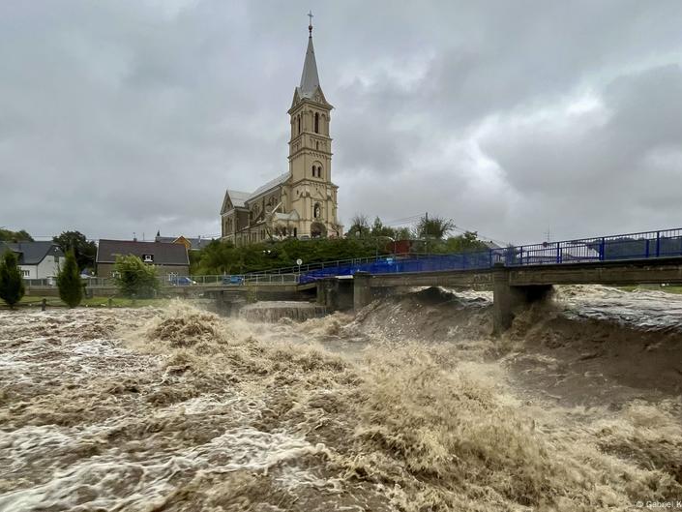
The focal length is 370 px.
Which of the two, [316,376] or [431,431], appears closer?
[431,431]

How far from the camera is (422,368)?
9.59 m

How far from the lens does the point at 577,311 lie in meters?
18.9

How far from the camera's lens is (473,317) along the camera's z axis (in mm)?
22172

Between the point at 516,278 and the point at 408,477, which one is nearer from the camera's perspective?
the point at 408,477

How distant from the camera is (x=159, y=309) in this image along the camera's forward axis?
28.2 metres

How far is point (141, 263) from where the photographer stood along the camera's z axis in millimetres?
37200

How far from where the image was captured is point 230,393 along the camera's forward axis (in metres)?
8.22

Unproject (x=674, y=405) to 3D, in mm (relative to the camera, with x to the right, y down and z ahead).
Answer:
(8833, 3988, 10651)

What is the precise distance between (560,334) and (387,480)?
49.5 feet

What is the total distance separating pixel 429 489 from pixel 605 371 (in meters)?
11.9

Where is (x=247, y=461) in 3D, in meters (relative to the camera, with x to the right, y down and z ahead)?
(-1.31, 2.83, 5.06)

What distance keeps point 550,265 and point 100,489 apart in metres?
18.9

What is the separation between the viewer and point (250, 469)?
4.84 metres

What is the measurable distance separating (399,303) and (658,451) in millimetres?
22088

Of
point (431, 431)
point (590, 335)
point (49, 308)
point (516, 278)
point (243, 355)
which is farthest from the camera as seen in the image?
point (49, 308)

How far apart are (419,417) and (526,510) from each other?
81.3 inches

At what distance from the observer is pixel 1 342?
1412cm

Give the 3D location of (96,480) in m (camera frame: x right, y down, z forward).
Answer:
(-3.05, 2.79, 4.41)

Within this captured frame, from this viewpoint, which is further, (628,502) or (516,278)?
(516,278)

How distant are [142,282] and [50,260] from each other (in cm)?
4232

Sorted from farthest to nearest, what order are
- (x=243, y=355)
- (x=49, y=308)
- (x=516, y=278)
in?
1. (x=49, y=308)
2. (x=516, y=278)
3. (x=243, y=355)

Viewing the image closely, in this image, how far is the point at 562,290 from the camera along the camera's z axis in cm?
2598
